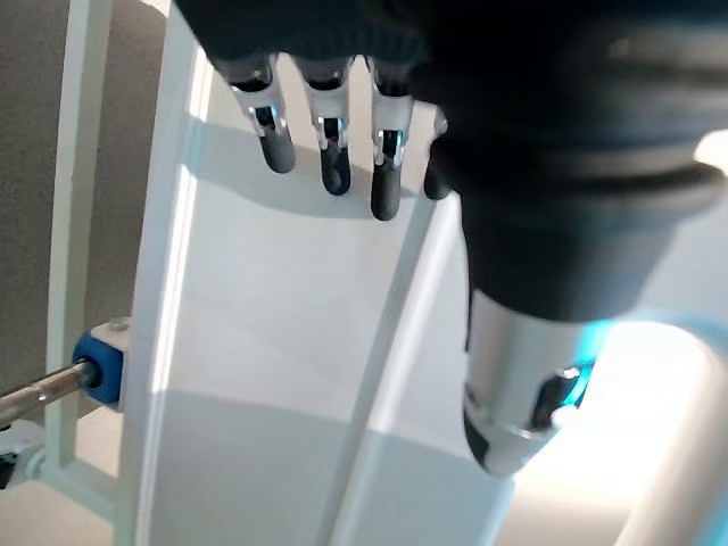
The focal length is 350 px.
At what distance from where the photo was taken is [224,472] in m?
0.192

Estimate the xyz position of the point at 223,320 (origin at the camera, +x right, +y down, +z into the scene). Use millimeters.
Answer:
(-74, 14, 179)

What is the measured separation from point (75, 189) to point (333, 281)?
402mm

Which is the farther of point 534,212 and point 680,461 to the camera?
point 680,461

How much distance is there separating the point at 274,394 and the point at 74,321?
0.384m

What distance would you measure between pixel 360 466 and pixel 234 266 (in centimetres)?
11.4

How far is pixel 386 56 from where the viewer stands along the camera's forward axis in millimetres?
65

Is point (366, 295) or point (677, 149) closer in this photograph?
point (677, 149)

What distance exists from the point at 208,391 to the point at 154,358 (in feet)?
0.111

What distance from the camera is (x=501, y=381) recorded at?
6.8cm

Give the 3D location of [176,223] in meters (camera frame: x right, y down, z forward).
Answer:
(-0.094, -0.034, 0.173)

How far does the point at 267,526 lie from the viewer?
189mm

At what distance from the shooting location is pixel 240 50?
74 millimetres

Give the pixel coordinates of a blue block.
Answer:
(100,367)

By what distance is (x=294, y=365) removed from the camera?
0.171 metres

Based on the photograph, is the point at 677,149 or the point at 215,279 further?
the point at 215,279

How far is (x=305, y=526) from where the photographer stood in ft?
0.599

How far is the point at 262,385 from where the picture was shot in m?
0.178
